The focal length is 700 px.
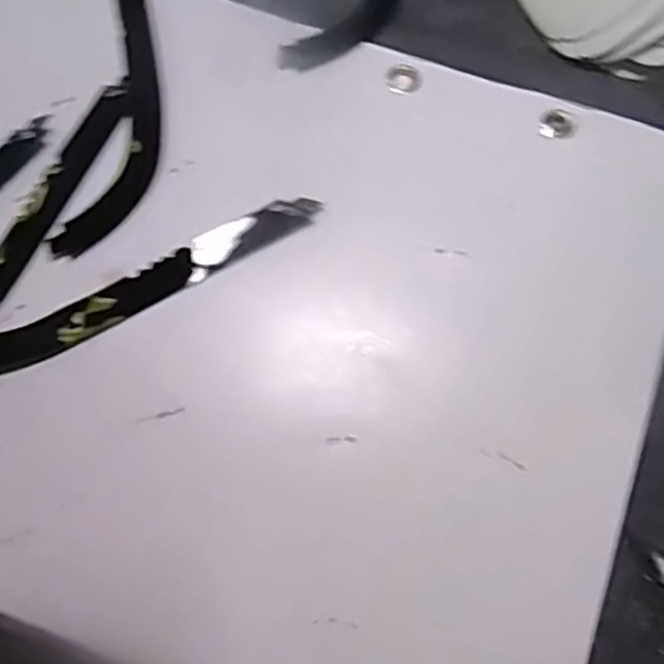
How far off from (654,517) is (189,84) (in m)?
0.294

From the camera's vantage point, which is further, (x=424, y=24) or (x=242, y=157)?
(x=424, y=24)

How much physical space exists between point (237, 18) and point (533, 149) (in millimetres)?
166

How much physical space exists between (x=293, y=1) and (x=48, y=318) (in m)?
0.214

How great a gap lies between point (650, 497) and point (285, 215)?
0.206 meters

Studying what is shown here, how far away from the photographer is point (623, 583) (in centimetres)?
29.5

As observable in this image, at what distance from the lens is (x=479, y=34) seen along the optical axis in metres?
0.383

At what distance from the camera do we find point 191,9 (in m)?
0.365

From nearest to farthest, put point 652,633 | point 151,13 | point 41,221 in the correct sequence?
1. point 652,633
2. point 41,221
3. point 151,13

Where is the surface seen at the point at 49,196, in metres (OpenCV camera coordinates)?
(-0.137, -0.065, 0.328)

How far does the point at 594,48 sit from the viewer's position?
0.374m

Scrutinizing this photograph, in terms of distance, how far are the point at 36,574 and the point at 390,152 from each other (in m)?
0.258

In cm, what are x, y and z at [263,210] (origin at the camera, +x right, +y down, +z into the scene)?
(-3.4, -5.8, 33.9)

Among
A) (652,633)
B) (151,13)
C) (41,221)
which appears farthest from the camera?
(151,13)

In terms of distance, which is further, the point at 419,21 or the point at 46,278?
the point at 419,21

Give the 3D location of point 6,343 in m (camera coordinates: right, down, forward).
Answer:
(-0.148, 0.006, 0.304)

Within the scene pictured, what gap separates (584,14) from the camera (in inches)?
14.93

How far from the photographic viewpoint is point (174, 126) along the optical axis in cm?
34.4

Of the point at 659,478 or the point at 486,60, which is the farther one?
the point at 486,60

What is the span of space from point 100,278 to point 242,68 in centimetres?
13.1

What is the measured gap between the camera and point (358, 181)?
351 millimetres

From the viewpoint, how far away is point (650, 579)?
0.296 m

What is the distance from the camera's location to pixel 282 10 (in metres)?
0.377
